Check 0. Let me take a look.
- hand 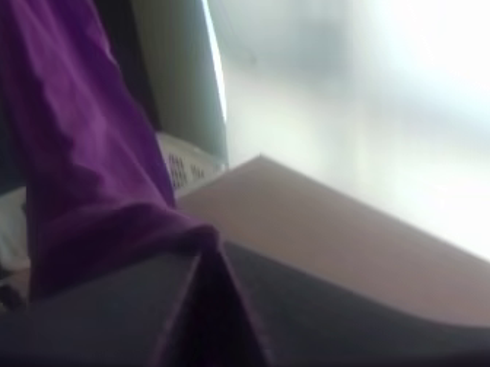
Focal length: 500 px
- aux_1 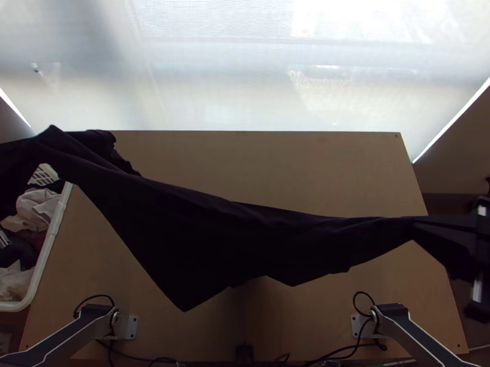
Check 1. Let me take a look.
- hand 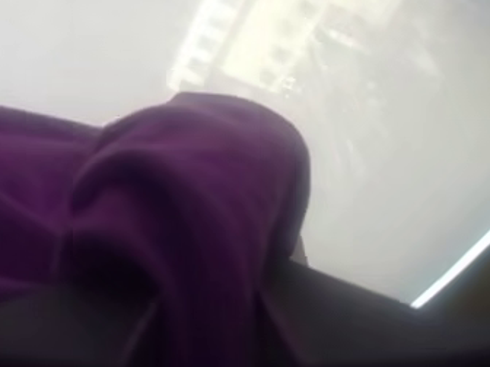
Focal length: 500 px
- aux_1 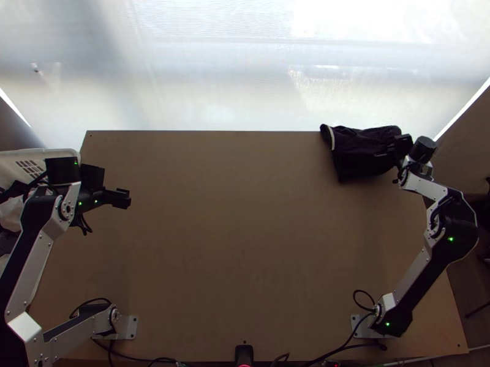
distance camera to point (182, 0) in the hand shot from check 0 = 149.5 centimeters.
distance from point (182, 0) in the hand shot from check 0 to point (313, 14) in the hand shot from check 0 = 58.3 centimeters.
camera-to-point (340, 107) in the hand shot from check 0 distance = 112.7 centimeters.
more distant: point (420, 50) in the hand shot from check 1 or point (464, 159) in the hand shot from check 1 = Point (464, 159) in the hand shot from check 1.
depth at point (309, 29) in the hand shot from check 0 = 110.2 centimeters.
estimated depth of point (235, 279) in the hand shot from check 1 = 7.5 centimeters.
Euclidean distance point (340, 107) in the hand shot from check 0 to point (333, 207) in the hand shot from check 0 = 27.3 centimeters.
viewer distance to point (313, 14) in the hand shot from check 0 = 107.2 centimeters.
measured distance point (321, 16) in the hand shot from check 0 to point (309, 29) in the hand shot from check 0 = 5.6 centimeters.
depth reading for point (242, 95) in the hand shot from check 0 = 144.5 centimeters.
